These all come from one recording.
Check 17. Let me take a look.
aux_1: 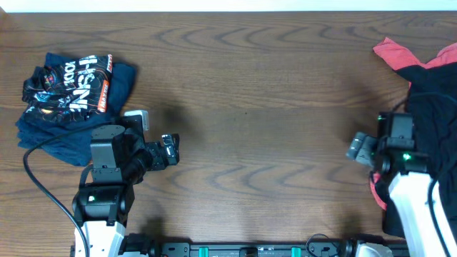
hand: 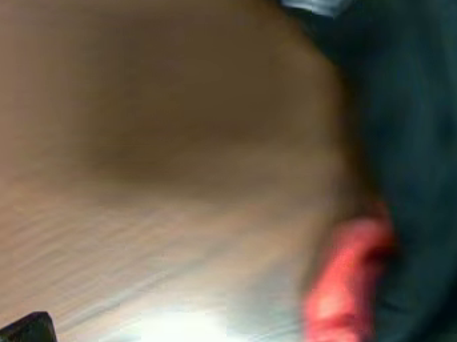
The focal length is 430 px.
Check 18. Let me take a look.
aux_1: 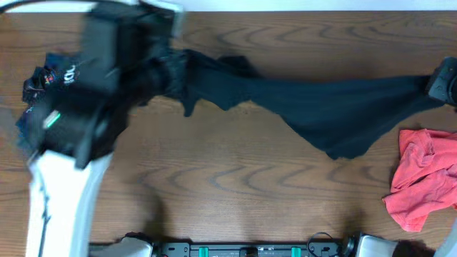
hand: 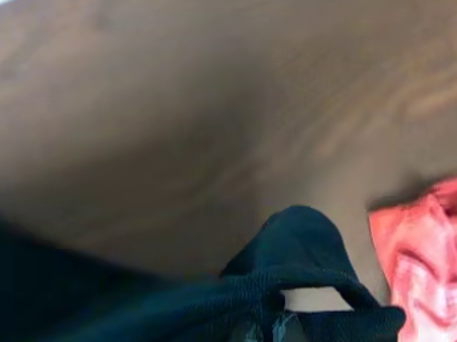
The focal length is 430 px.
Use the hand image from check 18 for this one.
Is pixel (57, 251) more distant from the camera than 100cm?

no

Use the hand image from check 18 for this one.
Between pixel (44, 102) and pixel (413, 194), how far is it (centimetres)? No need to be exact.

43cm

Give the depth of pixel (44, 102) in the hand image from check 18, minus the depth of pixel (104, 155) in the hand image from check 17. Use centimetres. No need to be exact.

34cm

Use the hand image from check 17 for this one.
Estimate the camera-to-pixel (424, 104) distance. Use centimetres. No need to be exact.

18cm

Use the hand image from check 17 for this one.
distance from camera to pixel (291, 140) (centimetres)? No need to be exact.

19cm

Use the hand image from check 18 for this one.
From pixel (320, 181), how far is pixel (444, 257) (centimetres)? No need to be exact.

15cm

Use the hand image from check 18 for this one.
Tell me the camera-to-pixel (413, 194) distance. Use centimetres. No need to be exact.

44cm

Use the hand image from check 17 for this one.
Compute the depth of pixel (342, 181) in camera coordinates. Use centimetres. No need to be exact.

19cm

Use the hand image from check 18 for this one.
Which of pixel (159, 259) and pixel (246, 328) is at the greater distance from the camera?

pixel (159, 259)

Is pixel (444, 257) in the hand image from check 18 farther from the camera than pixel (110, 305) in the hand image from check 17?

yes

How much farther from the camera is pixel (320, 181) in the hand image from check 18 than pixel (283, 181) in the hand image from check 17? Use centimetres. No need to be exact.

27cm

